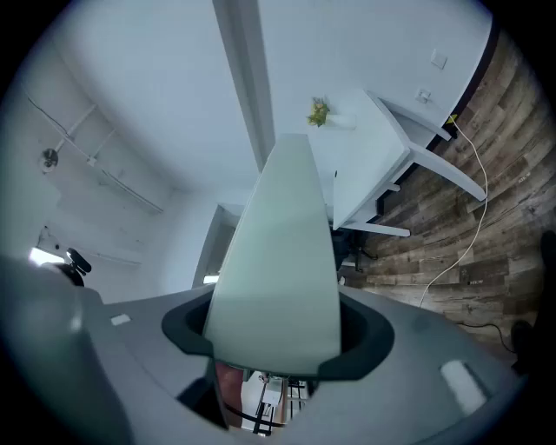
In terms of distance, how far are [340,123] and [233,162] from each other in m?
0.982

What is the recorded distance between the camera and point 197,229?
168.4 centimetres

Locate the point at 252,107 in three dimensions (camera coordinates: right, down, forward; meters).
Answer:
(-0.188, -0.834, 0.775)

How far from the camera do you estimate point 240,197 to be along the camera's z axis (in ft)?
5.450

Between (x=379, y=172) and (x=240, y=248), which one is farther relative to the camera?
(x=379, y=172)

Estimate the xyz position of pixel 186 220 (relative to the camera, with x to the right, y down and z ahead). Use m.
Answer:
(-1.395, -0.004, 1.752)

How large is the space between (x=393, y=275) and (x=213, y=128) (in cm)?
212.7

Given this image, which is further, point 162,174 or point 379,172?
point 162,174

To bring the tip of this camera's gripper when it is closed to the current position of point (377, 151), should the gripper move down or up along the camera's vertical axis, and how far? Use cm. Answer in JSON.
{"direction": "up", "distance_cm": 35.6}

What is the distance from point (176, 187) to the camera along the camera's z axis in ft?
6.118

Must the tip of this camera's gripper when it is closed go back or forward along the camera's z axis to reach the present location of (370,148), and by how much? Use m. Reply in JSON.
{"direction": "forward", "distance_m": 0.406}

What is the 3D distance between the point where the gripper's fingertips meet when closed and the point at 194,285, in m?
1.934

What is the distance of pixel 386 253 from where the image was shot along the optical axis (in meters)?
1.238

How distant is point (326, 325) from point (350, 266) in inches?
98.82

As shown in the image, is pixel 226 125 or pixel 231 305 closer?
pixel 231 305

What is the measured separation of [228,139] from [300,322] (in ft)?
3.861

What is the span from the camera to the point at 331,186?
1.495m

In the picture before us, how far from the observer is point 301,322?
67 millimetres

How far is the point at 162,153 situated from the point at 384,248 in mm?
2802

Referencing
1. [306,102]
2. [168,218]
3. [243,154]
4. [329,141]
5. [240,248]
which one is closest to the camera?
[240,248]

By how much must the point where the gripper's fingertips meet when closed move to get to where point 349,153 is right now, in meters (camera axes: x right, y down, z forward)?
(0.523, -0.537, 0.705)

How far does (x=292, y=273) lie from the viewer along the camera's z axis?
88 mm

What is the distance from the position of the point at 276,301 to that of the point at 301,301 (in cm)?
1.6

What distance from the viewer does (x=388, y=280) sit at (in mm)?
1081

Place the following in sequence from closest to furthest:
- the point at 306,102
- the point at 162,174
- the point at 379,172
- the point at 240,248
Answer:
the point at 240,248, the point at 379,172, the point at 306,102, the point at 162,174

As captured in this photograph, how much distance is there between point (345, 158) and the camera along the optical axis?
2.974 feet

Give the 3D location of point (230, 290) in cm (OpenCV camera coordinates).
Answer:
(-3.1, 4.7, 7.8)
